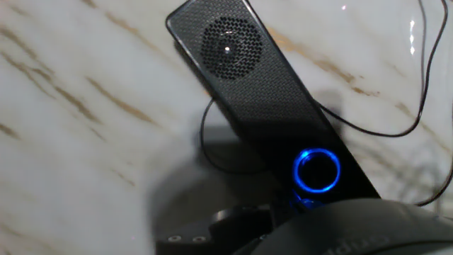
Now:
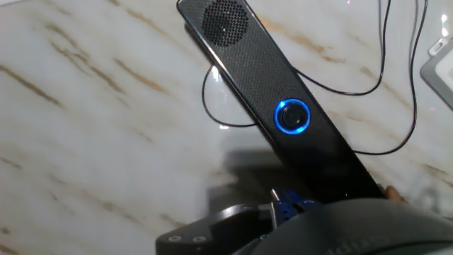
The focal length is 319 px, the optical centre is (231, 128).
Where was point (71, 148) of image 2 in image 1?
[28, 189]
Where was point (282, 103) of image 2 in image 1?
[305, 153]
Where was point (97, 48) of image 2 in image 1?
[64, 63]
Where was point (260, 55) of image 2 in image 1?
[282, 92]
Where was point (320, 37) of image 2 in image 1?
[350, 63]
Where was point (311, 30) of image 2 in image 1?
[340, 54]
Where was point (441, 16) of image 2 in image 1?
out of view
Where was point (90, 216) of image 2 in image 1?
out of view
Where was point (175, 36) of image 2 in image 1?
[167, 52]
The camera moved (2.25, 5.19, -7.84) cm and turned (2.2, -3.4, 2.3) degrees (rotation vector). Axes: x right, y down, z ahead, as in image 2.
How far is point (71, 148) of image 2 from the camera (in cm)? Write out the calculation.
Match in image 1: (28, 189)
Lens distortion: small
With the camera's turn undone = (28, 189) rotated by (-2.2, 3.4, -2.3) degrees = (55, 207)
Shift in y = 207 − 148 = 59 px
Pixels from centre = 207 − 128 = 79 px
Depth = (focal length × move down − pixels from centre × move ahead) / shift = (319 × 5.19 − 79 × (-7.84)) / 59 = (1655.61 − (-619.36)) / 59 = 2274.97 / 59 = 38.6 cm
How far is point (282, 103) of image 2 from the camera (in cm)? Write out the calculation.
Match in image 1: (305, 153)
Lens distortion: small
With the camera's turn undone = (305, 153) rotated by (-2.2, 3.4, -2.3) degrees = (327, 162)
Shift in y = 162 − 103 = 59 px
Pixels from centre = 162 − 128 = 34 px
Depth = (focal length × move down − pixels from centre × move ahead) / shift = (319 × 5.19 − 34 × (-7.84)) / 59 = (1655.61 − (-266.56)) / 59 = 1922.17 / 59 = 32.6 cm
